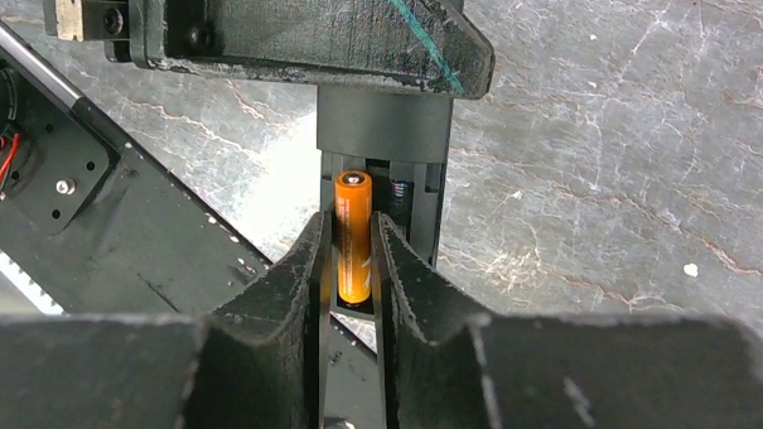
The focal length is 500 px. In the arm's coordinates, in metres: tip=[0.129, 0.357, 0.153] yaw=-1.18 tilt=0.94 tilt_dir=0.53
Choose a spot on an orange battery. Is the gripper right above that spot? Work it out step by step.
Orange battery: at (352, 186)
Spot straight below the gripper: (349, 225)
Offset right in the picture ≈ 0.004 m
Offset up in the picture ≈ 0.011 m
Picture right, in the arm's axes = (cos(yaw), sin(yaw)) = (cos(-1.18), sin(-1.18)) = (0.381, -0.925)
Picture up, in the arm's axes = (-sin(yaw), cos(yaw)) = (0.925, 0.381)
Move = offset right × picture right + offset up × picture up = 0.004 × (0.381, -0.925) + 0.011 × (0.925, 0.381) = (0.012, 0.000) m
Goal = tip + move = (0.129, 0.357) + (0.012, 0.000) = (0.141, 0.357) m
Distance to move = √(0.012² + 0.000²) = 0.012 m
Lined up (within 0.02 m)? 0.012 < 0.02, so yes
